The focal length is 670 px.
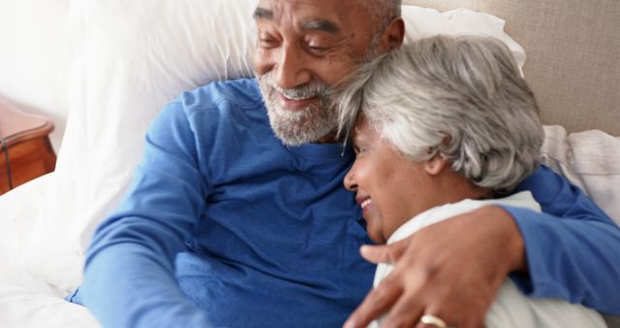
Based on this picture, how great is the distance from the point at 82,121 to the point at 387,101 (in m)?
0.80

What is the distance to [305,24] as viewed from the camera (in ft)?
3.91

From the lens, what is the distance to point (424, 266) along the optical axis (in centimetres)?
88

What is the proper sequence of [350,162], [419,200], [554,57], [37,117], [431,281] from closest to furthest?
[431,281], [419,200], [350,162], [554,57], [37,117]

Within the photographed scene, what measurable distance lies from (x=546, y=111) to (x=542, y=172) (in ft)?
1.52

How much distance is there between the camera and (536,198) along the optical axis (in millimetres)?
1180

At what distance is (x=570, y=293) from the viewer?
0.95 m

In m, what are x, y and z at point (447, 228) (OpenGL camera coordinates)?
(0.19, -0.09, -0.92)

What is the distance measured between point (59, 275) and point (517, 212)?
105 centimetres

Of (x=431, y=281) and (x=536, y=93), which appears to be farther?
(x=536, y=93)

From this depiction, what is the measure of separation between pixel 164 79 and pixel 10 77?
3.37ft

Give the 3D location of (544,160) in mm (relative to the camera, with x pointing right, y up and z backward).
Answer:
(473, 7, -1353)

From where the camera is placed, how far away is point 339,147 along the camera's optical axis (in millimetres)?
1320

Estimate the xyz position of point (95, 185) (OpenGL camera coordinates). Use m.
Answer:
(-0.48, -0.05, -1.49)

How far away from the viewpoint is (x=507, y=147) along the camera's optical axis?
42.1 inches

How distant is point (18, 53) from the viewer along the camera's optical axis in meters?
2.24

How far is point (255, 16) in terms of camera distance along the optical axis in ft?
4.10

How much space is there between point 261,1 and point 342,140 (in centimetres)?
31

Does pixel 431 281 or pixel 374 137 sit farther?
pixel 374 137

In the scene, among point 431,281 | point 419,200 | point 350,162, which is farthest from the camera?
point 350,162

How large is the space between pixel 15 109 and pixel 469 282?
1786mm

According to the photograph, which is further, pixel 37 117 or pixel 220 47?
pixel 37 117

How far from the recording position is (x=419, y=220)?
3.26 feet
